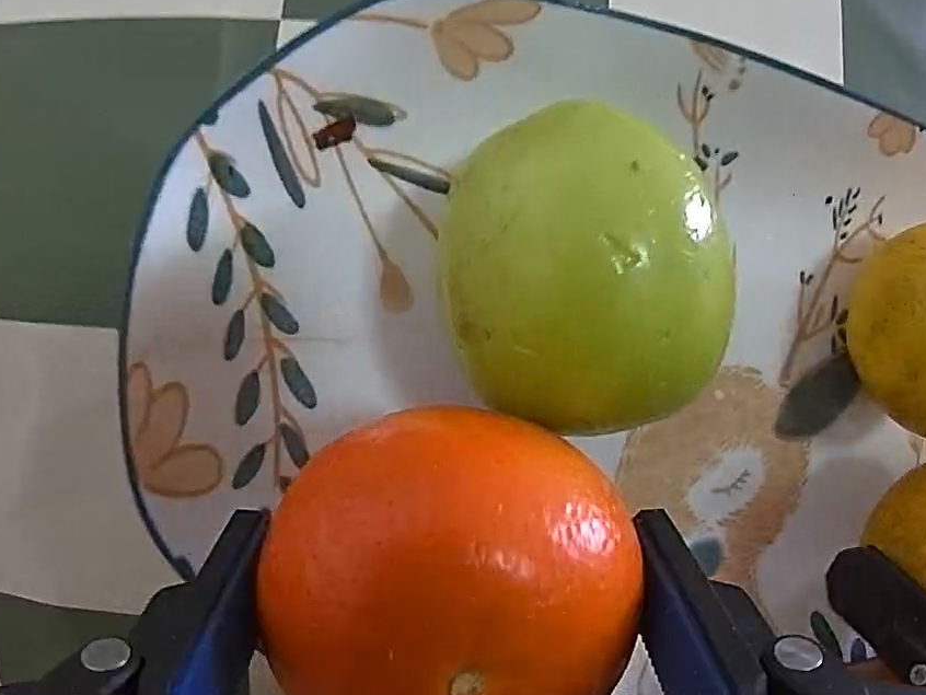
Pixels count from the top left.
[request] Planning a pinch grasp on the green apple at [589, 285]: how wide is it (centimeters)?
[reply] 4.9 cm
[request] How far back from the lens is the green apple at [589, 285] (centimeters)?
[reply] 10.2 cm
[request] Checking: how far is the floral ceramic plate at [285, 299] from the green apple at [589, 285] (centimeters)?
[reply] 6.6 cm
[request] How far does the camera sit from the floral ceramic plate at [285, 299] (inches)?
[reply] 5.4 in
